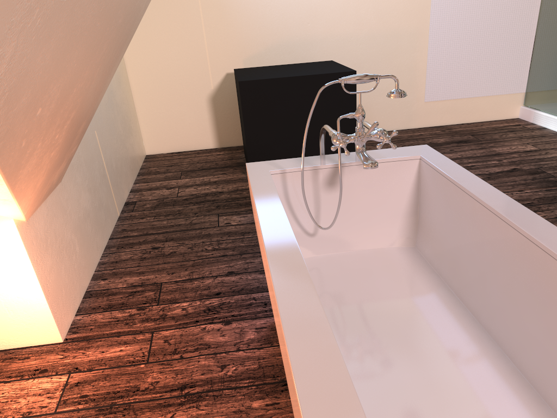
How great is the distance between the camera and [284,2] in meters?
4.33

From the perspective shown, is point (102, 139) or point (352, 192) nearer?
point (352, 192)

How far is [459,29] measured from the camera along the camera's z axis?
15.1 feet

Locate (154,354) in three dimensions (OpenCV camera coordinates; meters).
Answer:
(-0.51, 0.52, 2.00)

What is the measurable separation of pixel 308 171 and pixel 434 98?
3.43m

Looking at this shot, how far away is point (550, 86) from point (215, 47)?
10.4 ft

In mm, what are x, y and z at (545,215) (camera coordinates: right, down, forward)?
(1609, -78, 2901)

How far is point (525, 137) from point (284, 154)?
2.30m

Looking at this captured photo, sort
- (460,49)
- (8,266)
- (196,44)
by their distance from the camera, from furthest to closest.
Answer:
(460,49)
(196,44)
(8,266)

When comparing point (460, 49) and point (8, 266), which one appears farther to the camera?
point (460, 49)

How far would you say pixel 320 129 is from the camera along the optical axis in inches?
147

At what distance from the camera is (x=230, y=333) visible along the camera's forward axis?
2082mm

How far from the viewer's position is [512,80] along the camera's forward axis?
4.89 m

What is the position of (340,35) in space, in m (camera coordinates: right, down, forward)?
(0.58, -1.80, 4.50)

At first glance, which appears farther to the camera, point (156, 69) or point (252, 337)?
point (156, 69)

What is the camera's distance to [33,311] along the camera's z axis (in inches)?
79.0

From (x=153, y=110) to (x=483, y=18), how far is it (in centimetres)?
326

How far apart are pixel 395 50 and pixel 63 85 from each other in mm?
4001

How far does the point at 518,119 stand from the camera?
198 inches

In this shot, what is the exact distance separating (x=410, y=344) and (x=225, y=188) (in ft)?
8.13

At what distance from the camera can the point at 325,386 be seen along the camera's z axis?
2.77ft

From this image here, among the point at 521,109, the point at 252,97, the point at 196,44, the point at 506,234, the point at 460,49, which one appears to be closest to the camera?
the point at 506,234

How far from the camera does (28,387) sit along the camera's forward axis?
1868mm
